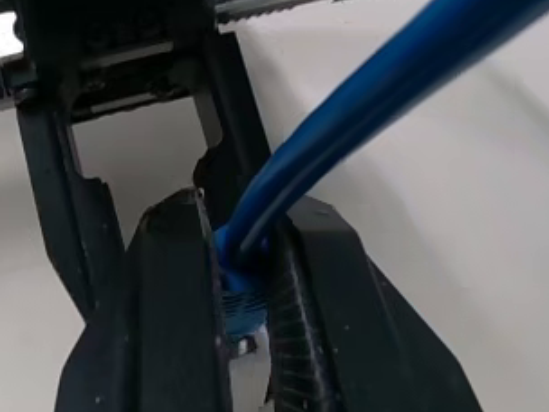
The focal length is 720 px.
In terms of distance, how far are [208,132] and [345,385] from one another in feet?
0.310

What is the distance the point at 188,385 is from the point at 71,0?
3.36 inches

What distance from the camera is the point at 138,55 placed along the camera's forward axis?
132 millimetres

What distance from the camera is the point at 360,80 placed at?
6.1cm

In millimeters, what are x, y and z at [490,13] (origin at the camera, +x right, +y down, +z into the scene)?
(15, -14, 53)

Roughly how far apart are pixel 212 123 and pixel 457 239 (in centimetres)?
7.4

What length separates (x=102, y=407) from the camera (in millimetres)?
62

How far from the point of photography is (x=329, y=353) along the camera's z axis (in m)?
0.067

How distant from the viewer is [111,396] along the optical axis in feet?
0.206

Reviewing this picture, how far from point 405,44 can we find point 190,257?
1.26 inches

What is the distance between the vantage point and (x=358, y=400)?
6.4 cm

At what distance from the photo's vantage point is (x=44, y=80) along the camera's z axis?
0.129 meters

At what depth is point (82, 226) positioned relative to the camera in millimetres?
134

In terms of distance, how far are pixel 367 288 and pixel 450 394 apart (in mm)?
12

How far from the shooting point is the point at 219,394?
0.063 meters

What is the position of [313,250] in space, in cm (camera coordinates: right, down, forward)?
(0.4, 0.5, 7.7)

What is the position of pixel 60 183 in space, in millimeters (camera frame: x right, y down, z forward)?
(-41, -4, 134)
